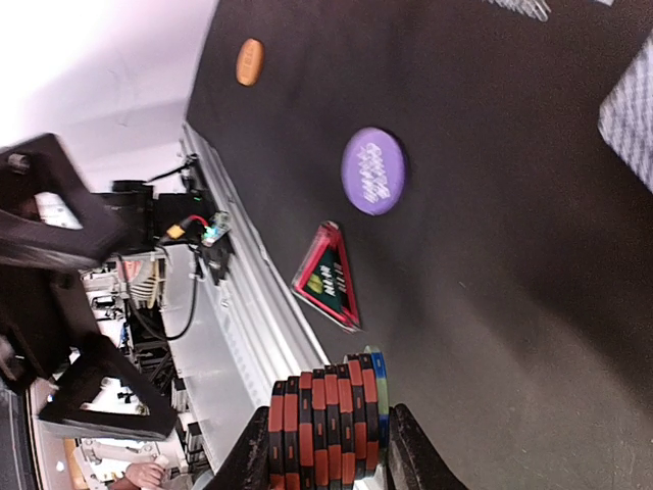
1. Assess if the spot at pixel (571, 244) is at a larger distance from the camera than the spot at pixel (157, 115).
Nope
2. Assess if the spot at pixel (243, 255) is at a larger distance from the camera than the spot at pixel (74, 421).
Yep
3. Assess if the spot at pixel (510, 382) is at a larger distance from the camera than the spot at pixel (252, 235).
Nope
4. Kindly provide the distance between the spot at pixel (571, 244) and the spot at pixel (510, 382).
Approx. 6.4 cm
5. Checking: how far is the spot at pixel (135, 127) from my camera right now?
Approx. 50.1 cm
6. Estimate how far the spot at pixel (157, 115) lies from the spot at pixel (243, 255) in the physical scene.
Approx. 33.9 cm
